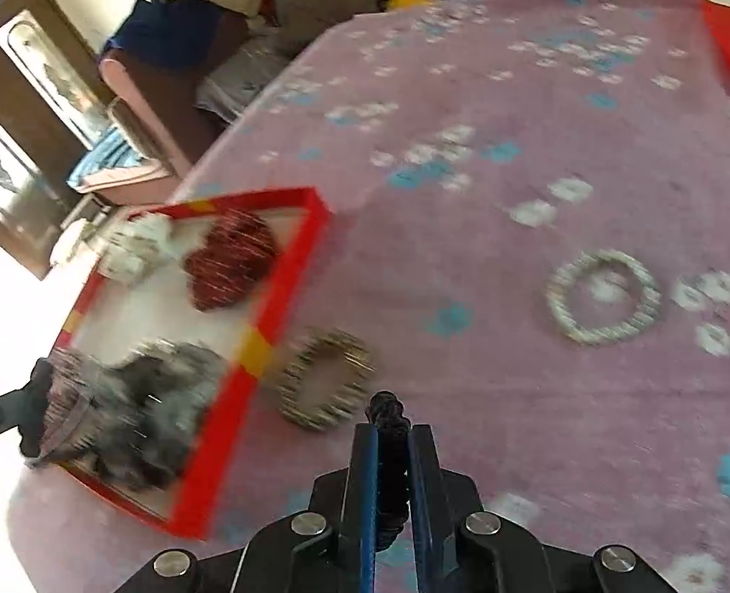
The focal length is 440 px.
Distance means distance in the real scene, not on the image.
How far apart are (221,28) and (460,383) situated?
78.54 inches

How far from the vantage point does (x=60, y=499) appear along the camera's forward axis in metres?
0.282

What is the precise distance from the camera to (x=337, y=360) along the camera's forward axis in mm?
259

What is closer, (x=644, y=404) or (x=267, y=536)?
(x=267, y=536)

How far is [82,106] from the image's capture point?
9.291 ft

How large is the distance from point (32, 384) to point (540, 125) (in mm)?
390

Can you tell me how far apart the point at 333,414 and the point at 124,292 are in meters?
0.281

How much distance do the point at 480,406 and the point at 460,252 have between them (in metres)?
0.104

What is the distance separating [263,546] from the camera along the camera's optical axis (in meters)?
0.068

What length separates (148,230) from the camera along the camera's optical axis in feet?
1.221

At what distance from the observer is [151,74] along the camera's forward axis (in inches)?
57.95

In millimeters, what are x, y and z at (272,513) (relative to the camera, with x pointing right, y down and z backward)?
(-52, 118, -217)

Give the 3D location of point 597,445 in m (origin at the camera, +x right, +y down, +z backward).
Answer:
(0.106, 0.067, -0.173)

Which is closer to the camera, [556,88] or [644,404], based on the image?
[644,404]

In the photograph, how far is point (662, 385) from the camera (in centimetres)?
17.4

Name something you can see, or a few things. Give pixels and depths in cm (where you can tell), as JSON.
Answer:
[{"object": "pearl bracelet", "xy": [605, 297]}, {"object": "tray", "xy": [279, 301], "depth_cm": 28.9}, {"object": "leopard band", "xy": [325, 380]}]

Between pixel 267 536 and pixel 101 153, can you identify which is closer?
pixel 267 536

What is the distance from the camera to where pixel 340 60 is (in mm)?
548
